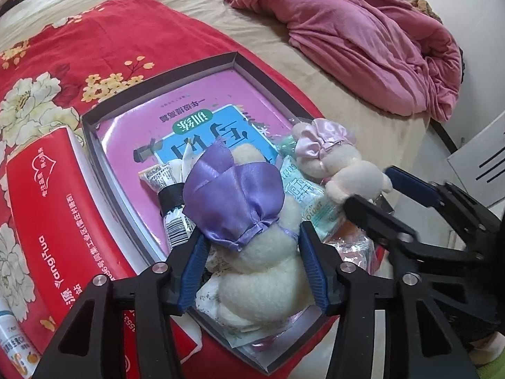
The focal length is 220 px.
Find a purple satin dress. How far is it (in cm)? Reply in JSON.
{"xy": [241, 221], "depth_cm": 9.5}
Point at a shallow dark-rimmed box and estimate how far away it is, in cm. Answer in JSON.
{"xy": [225, 57], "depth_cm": 26.8}
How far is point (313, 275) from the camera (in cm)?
8.2
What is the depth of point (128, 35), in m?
0.286
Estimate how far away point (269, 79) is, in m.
0.262
